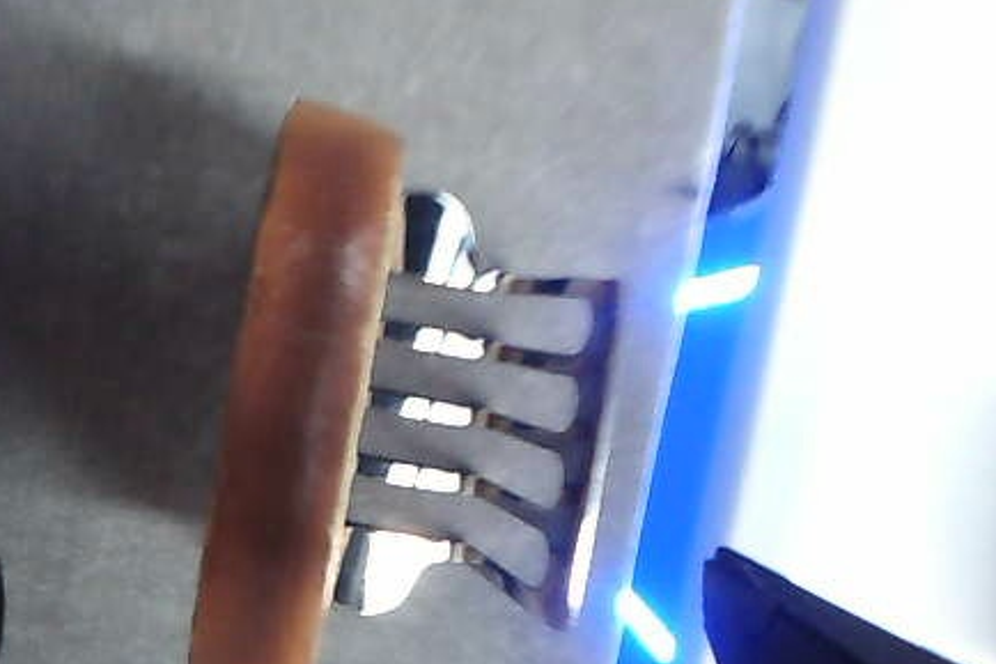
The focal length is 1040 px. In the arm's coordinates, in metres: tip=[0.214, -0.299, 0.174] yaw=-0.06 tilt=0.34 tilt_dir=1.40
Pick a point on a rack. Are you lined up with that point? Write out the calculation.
Rack: at (487, 426)
Spot straight below the gripper: (338, 473)
Offset right in the picture ≈ 0.041 m
Offset up in the picture ≈ 0.013 m
Picture right, in the arm's axes = (cos(yaw), sin(yaw)) = (cos(-0.06), sin(-0.06)) = (0.998, -0.060)
Picture up, in the arm's axes = (-sin(yaw), cos(yaw)) = (0.060, 0.998)
Move = offset right * picture right + offset up * picture up = 0.041 * (0.998, -0.060) + 0.013 * (0.060, 0.998) = (0.042, 0.011) m
New position = tip + move = (0.214, -0.299) + (0.042, 0.011) = (0.256, -0.288) m
Distance to move = sqrt(0.042^2 + 0.011^2) = 0.043 m
Lined up (within 0.02 m)? 0.043 >= 0.02, so no
